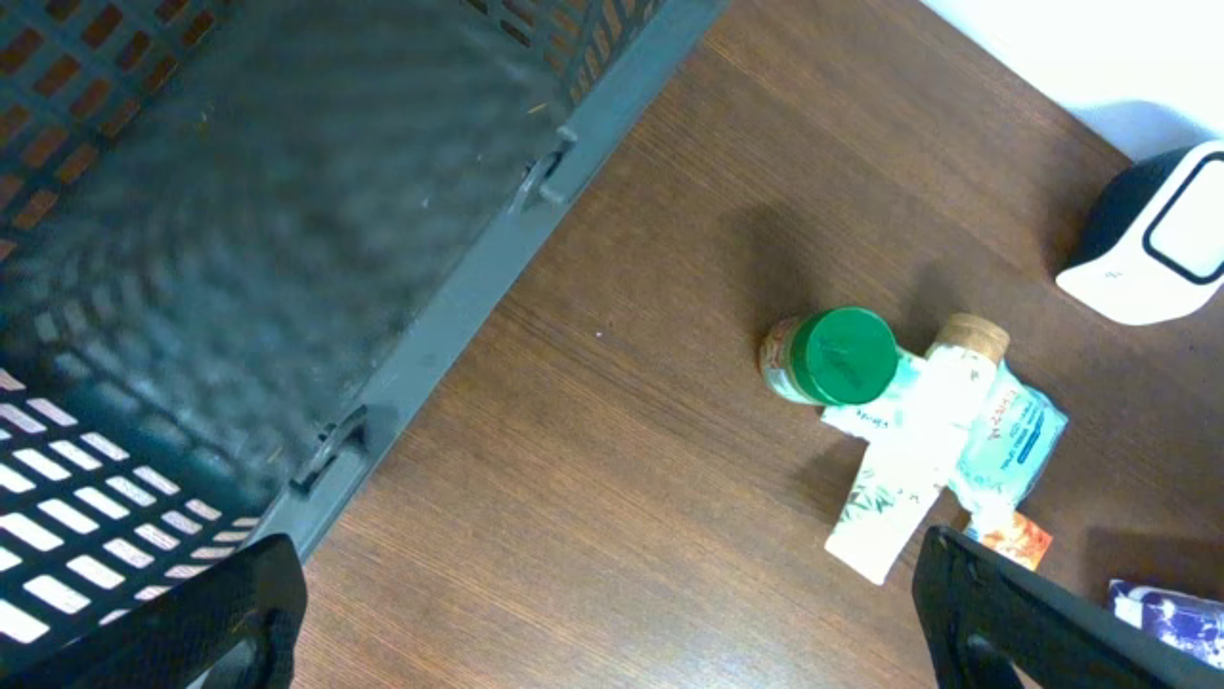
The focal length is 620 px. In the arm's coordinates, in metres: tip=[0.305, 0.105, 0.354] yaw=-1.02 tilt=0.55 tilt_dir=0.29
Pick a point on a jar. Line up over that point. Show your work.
Jar: pixel (830, 355)
Spot straight below the gripper: (533, 426)
Gap right in the picture ~ 0.189 m
Gap up in the picture ~ 0.051 m
Picture right, in the arm's axes = (cos(yaw), sin(yaw)) = (cos(-1.02), sin(-1.02)) = (0.523, -0.852)
Picture up, in the arm's axes = (-sin(yaw), cos(yaw)) = (0.852, 0.523)
Move = gap right * picture right + gap up * picture up = 0.189 * (0.523, -0.852) + 0.051 * (0.852, 0.523) = (0.142, -0.134) m
Goal = tip + move = (0.305, 0.105) + (0.142, -0.134) = (0.447, -0.029) m
Length of the move = sqrt(0.142**2 + (-0.134)**2) = 0.195 m
Lined up before the move (within 0.02 m)? 0.195 >= 0.02, so no
